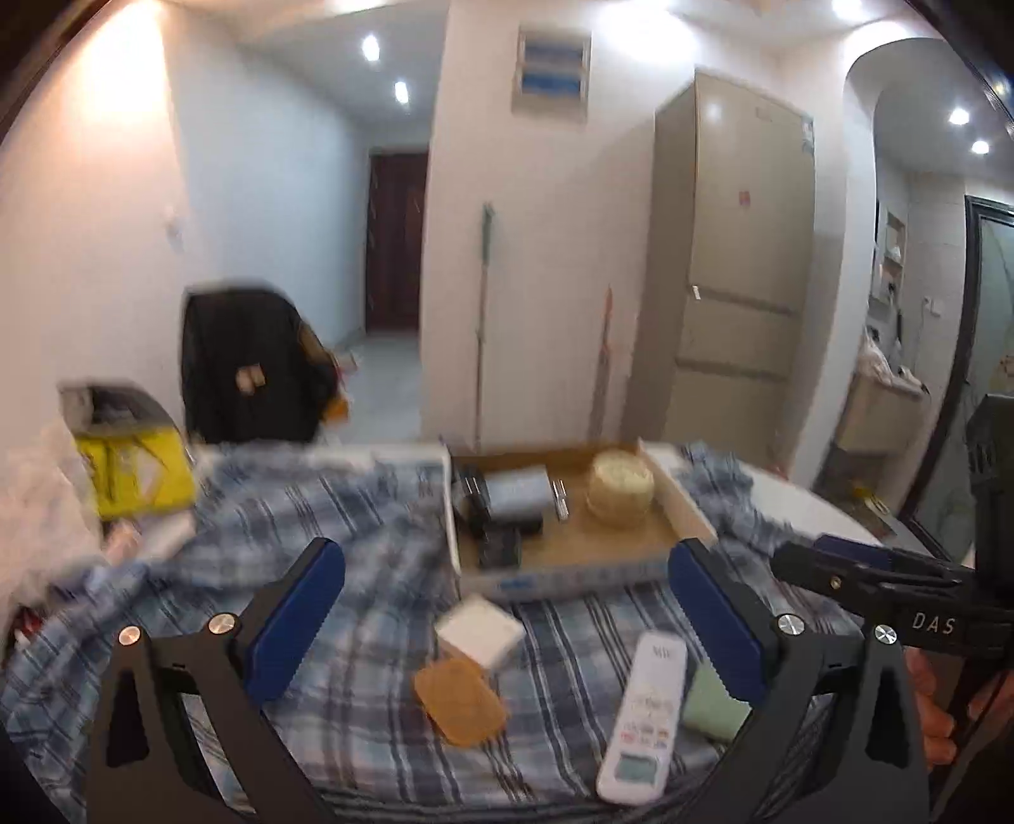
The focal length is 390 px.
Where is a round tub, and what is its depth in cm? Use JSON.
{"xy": [620, 489], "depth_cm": 37.6}
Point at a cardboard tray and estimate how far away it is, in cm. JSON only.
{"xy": [570, 571], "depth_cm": 29.2}
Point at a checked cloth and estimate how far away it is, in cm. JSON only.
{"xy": [355, 527], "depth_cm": 35.9}
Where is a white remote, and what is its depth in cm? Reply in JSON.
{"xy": [643, 710], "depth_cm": 19.2}
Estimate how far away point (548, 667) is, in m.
0.243
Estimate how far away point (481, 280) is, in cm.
156.0
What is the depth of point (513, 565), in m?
0.314
